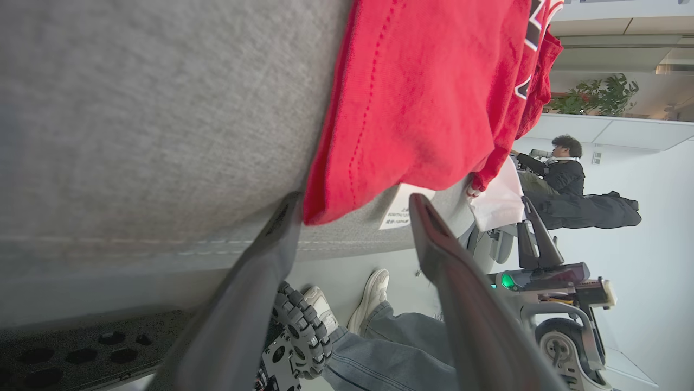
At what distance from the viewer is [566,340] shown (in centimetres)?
22.4

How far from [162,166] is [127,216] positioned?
1.4 cm

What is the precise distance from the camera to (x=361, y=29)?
7.1 centimetres

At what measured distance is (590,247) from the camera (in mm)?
2609

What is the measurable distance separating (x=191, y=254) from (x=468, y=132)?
139mm

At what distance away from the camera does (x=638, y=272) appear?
7.885 feet

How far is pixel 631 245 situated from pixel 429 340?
3039mm

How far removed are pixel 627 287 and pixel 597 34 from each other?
8.681 feet

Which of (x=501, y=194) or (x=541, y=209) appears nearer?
(x=501, y=194)

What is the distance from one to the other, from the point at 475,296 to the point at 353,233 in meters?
0.089

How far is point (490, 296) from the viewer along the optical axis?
2.46 inches

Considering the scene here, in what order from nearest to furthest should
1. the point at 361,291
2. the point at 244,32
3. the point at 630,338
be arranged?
the point at 244,32
the point at 361,291
the point at 630,338

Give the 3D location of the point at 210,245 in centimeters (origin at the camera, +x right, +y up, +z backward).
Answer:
(-4.3, -1.8, -8.2)

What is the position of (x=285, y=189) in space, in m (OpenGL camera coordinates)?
(-0.020, -0.001, -0.088)

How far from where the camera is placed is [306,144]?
0.082m

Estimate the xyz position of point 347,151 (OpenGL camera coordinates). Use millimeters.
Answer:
(0, 12, -90)

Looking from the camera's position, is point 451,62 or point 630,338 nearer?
point 451,62

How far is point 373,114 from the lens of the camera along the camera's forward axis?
0.298 ft

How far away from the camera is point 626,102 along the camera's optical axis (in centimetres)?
321.3

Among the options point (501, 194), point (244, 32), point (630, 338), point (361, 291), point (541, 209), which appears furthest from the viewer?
point (630, 338)

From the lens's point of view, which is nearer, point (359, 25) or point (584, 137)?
point (359, 25)

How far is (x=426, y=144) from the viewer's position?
11.8 centimetres
